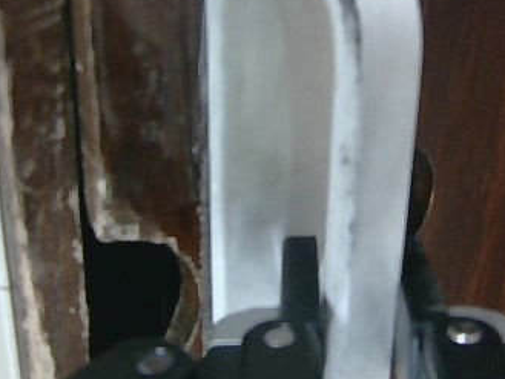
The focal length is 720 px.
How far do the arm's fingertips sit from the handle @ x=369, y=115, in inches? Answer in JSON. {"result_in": 2.1}
